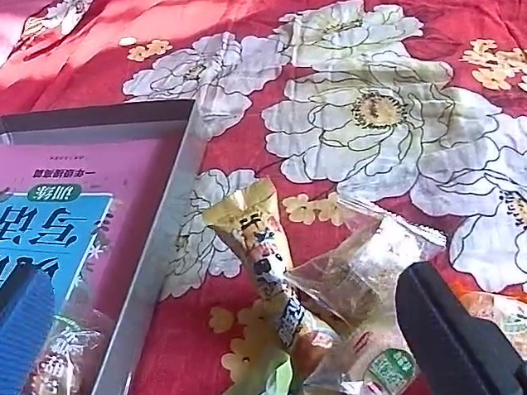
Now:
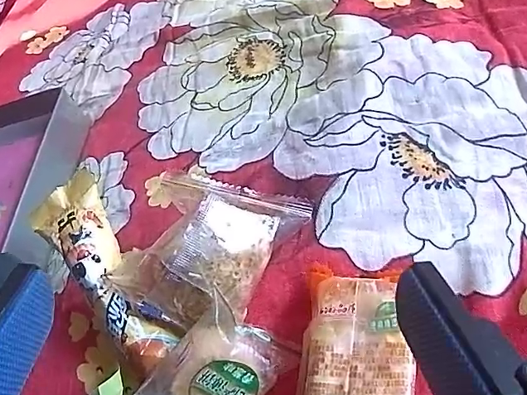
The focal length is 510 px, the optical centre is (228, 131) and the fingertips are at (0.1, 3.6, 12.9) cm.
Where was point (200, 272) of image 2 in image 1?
[376, 277]
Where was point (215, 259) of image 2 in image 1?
[388, 269]
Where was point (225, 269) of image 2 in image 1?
[394, 277]
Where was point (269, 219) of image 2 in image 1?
[421, 243]
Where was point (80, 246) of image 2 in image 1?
[265, 244]
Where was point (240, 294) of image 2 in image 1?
[393, 300]
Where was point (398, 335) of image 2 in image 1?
[524, 337]
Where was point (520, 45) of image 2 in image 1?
out of view
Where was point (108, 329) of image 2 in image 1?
[281, 320]
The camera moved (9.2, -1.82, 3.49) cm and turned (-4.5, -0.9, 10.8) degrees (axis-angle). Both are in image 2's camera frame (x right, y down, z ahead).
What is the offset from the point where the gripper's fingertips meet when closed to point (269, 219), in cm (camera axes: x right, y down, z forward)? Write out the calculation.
In image 1: (421, 243)
Lens distortion: too large to triangulate
Depth ≈ 20.5 cm
Right of the camera = (x − centre x) × depth ÷ focal length = (269 − 228) × 20.5 ÷ 510 = 1.6 cm
Down from the camera = (y − centre y) × depth ÷ focal length = (219 − 131) × 20.5 ÷ 510 = 3.5 cm
From the fingertips = (right, down, depth) − fingertips = (1.6, 3.5, 20.5) − (0.1, 3.6, 12.9) = (1.5, -0.1, 7.6) cm
Between the fingers? no
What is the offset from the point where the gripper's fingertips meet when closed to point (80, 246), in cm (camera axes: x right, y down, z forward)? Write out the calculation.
In image 1: (265, 244)
Lens distortion: small
Corrected for the turn = (265, 244) rotated by (4.5, 0.9, -10.8) degrees = (289, 193)
Parallax in x = 289 − 80 = 209 px
Pixels from centre = 289 − 228 = 61 px
Depth = (focal length × move right − pixels from centre × move ahead) ÷ parallax = (510 × 9.2 − 61 × 3.49) ÷ 209 = (4692 − 212.89) ÷ 209 = 4479.11 ÷ 209 = 21.4 cm
Right of the camera ≈ -6.5 cm
Down from the camera ≈ 5.1 cm
From the fingertips = (right, down, depth) − fingertips = (-6.5, 5.1, 21.4) − (0.1, 3.6, 12.9) = (-6.6, 1.5, 8.5) cm
Between the fingers? no
